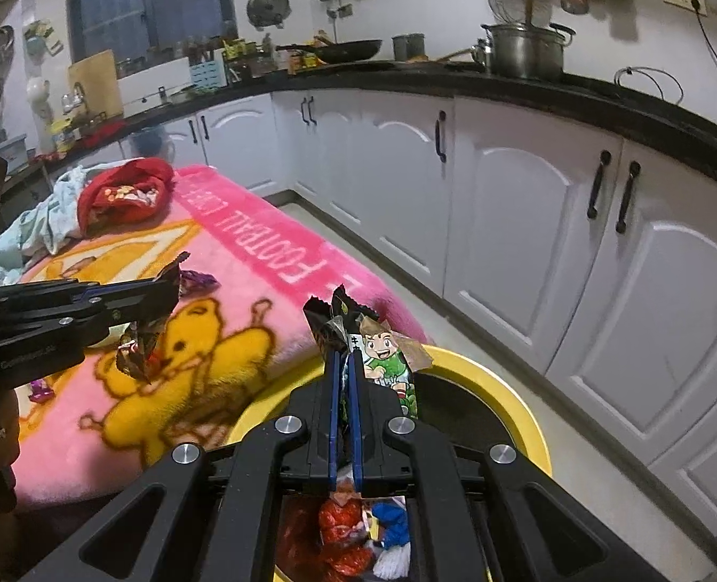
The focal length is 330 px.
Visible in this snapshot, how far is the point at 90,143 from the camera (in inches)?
40.99

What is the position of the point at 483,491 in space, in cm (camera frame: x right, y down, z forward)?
(3.1, 5.0, 6.6)

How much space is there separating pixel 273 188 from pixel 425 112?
1217 mm

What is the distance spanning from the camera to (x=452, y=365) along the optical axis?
0.299 m

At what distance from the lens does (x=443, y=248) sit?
888 millimetres

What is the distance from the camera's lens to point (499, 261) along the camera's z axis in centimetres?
72.3

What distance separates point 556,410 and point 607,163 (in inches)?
24.16

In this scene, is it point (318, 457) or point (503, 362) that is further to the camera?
point (503, 362)

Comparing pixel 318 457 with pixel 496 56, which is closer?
pixel 318 457

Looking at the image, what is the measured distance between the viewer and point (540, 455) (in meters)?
0.212

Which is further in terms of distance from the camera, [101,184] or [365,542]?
[101,184]

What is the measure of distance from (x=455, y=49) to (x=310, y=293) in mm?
1300

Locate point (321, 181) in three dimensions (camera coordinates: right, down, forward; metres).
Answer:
(-0.164, -0.490, 1.401)

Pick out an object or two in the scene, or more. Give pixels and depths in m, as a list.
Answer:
- cartoon-print wrapper (389, 361): 0.129 m
- yellow-rimmed bin (501, 398): 0.264 m

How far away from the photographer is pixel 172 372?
0.806 feet

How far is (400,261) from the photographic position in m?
1.106

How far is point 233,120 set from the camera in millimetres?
1410

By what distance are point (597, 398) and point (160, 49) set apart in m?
2.659
